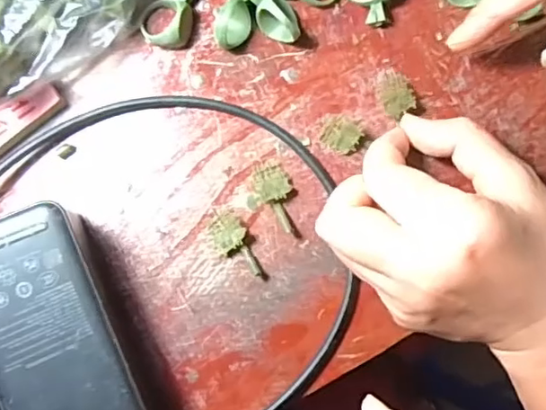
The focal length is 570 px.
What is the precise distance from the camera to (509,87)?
30.2 centimetres

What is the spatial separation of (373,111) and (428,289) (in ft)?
0.326

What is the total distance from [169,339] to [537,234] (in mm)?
176

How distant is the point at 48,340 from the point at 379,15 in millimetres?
218

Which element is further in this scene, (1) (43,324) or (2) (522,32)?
(2) (522,32)

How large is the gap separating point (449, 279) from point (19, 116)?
0.212 m

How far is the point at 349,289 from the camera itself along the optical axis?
290 mm

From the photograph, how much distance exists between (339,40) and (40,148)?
0.162 metres

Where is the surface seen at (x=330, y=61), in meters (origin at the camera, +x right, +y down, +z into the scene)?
(0.029, -0.074, 0.298)

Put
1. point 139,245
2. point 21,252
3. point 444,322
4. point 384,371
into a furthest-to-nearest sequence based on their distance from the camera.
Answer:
point 384,371 → point 139,245 → point 444,322 → point 21,252

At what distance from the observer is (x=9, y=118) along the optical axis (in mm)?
273

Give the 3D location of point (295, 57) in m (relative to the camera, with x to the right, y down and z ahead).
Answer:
(0.011, -0.075, 0.296)

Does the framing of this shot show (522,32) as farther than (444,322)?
Yes

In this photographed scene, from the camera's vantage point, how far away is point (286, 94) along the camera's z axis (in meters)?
0.296

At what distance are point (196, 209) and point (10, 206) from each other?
0.094 metres

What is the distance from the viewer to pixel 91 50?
27.6cm

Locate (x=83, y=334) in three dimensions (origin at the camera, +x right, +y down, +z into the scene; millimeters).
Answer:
(-79, 54, 235)

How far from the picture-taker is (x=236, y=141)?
0.293 m

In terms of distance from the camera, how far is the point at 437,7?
0.302 m

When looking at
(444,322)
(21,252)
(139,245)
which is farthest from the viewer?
(139,245)

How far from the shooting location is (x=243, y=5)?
28.5cm

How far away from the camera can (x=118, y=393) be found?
23.4cm
